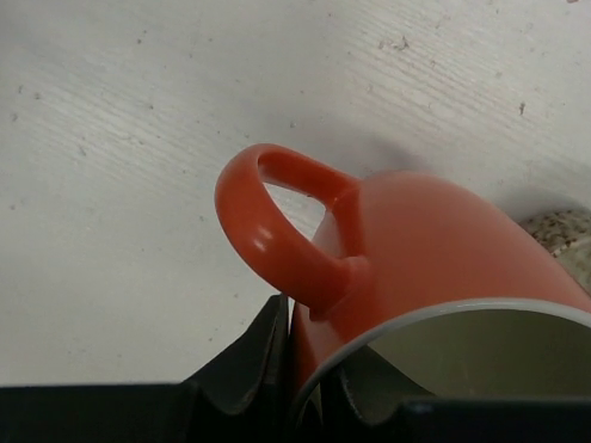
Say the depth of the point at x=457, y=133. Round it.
8 inches
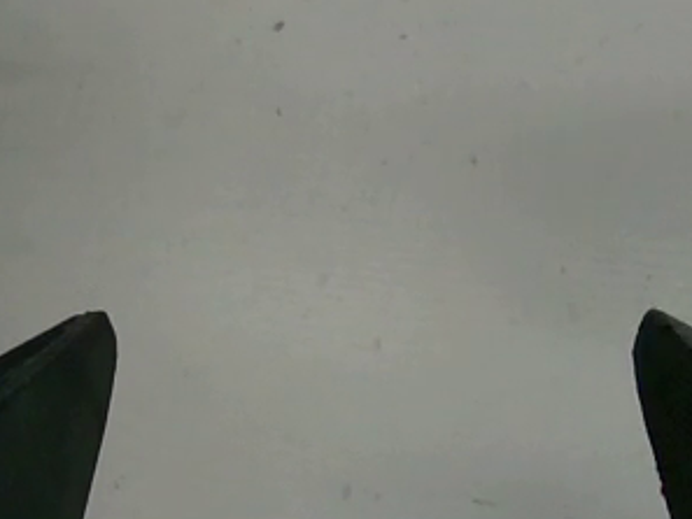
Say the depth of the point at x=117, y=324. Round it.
19 inches
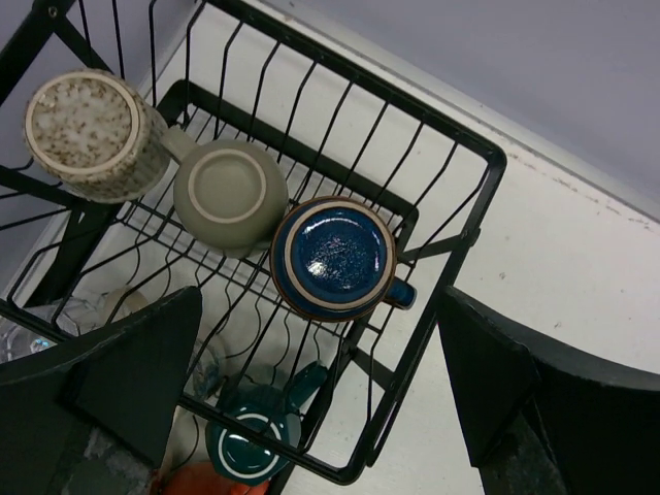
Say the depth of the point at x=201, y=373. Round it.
13 inches
